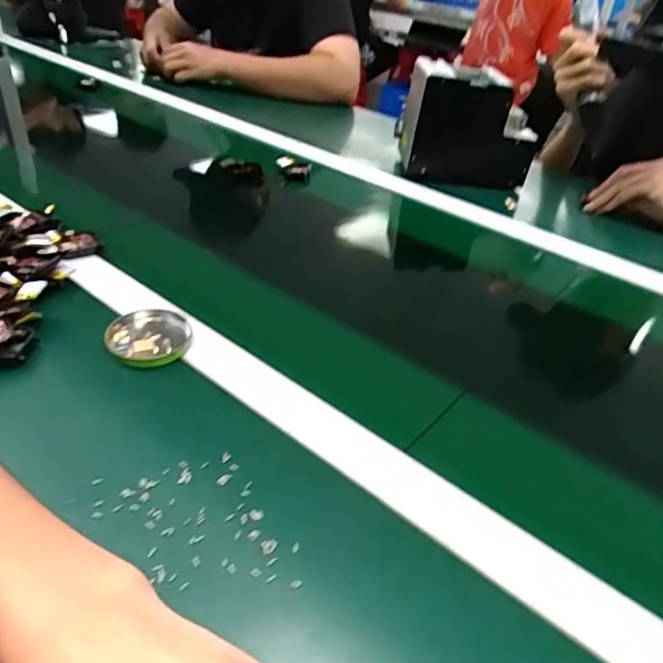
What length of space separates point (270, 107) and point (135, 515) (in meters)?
0.96

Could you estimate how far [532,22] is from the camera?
8.019 feet

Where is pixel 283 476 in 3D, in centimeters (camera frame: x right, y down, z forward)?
(-3.1, 9.4, 34.9)

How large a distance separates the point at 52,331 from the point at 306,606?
0.970 ft

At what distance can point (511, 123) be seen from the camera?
2.587 ft

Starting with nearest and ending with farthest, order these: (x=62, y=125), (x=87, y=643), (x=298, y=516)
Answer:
(x=87, y=643)
(x=298, y=516)
(x=62, y=125)

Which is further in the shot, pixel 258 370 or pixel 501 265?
pixel 501 265

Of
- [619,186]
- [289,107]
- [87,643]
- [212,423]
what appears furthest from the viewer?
[289,107]

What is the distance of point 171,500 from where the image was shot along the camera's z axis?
0.33 metres

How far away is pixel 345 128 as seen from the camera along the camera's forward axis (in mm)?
1231

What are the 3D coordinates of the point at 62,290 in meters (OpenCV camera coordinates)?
(-0.237, -0.036, 0.477)

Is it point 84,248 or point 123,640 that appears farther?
point 84,248

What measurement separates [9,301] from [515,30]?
267.3cm

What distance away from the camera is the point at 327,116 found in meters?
1.18

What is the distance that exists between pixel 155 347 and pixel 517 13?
262.4cm

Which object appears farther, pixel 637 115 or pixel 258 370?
pixel 637 115

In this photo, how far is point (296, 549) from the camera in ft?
1.02

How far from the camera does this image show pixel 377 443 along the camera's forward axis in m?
0.38

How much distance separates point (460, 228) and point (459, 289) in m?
0.11

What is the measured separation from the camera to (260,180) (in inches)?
30.77

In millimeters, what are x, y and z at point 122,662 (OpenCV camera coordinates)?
(-72, 113, 185)

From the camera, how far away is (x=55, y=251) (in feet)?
1.67

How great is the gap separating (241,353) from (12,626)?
0.897 ft
